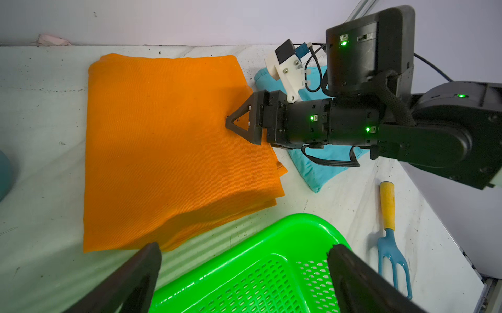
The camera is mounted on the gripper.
State the distance between the gripper fingertips and the green basket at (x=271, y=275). Tell me briefly.
Answer:
Distance from the fingertips to the green basket: 203 millimeters.
